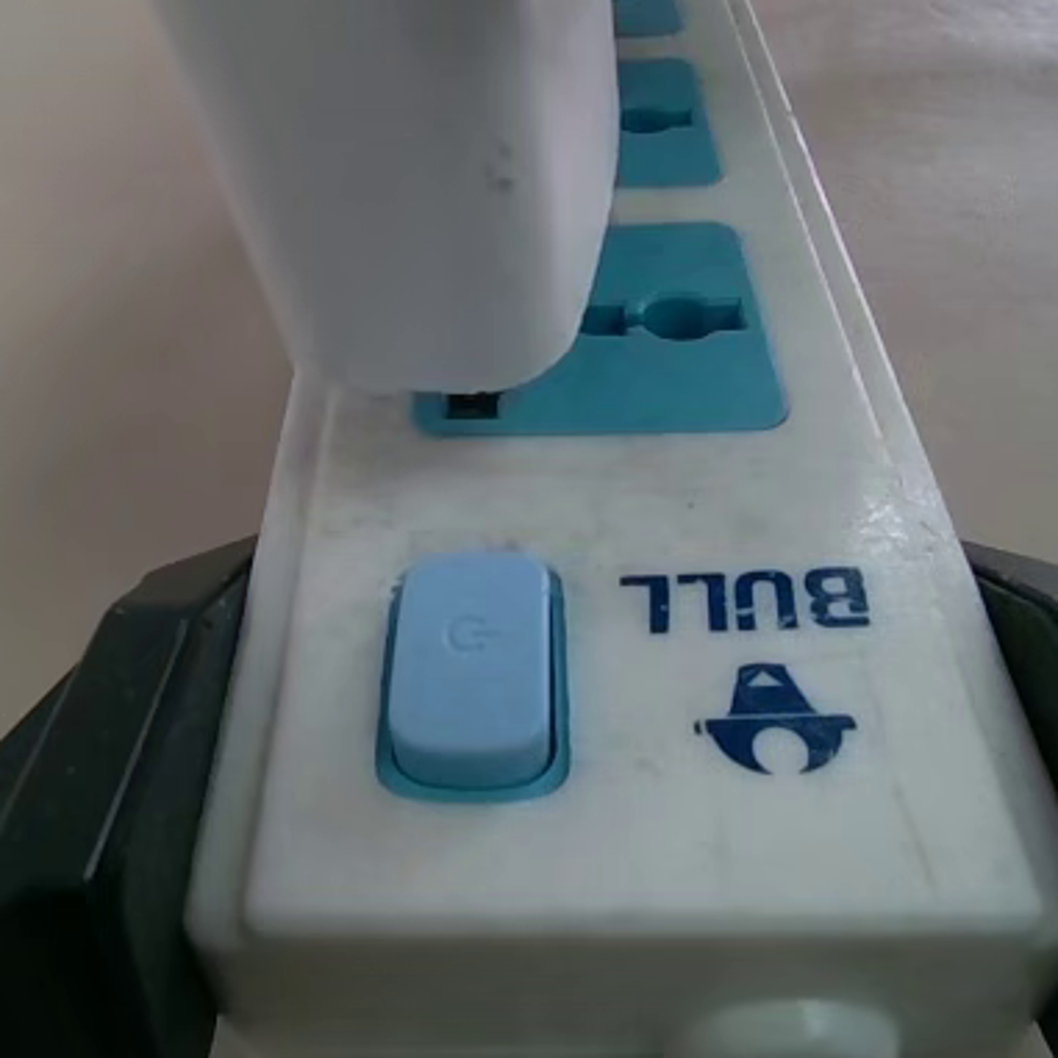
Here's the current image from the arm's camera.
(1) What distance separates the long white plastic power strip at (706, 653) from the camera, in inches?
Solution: Looks like 3.0in.
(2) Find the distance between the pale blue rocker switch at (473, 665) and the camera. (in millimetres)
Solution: About 74mm from the camera.
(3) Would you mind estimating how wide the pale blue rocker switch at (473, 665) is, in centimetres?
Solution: Approximately 1.2cm.
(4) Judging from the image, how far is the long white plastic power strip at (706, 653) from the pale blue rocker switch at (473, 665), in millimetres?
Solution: Somewhere around 17mm.
